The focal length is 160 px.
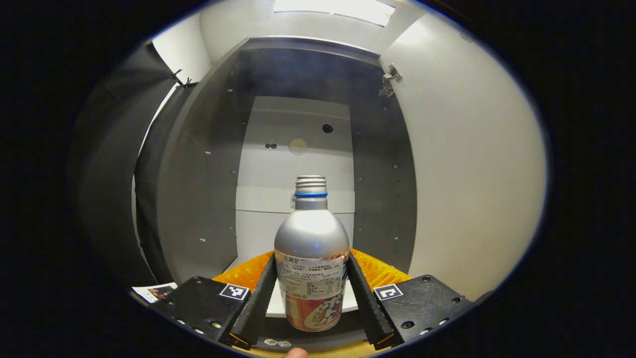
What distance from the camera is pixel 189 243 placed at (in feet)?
0.489

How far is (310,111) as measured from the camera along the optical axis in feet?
1.582

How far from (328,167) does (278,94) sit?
33.0cm

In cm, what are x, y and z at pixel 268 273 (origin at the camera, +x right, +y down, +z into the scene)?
(-3.5, 7.7, 9.4)

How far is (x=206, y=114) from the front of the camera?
0.600 feet

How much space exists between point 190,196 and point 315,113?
0.456 metres

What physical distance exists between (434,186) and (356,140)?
1.059ft

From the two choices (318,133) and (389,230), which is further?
(318,133)

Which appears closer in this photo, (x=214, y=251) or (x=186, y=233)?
(x=186, y=233)

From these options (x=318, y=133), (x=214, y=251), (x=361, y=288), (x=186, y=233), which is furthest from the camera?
(x=318, y=133)

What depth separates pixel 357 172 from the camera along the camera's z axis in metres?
0.446

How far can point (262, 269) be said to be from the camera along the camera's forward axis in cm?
9.6

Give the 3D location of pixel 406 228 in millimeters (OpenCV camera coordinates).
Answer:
(155, 93, 229)

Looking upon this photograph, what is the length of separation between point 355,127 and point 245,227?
0.466 meters

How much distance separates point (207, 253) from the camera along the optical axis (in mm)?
198

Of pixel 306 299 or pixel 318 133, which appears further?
pixel 318 133

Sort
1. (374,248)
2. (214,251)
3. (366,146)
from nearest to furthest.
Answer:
(214,251), (374,248), (366,146)

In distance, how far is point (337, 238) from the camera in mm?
98

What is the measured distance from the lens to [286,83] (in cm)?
38.5

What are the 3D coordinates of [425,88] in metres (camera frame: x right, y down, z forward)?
(0.175, -0.167, 0.169)

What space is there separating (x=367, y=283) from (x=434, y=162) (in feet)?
0.638

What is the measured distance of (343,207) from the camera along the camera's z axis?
1.465 ft

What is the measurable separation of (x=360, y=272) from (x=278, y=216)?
344 millimetres
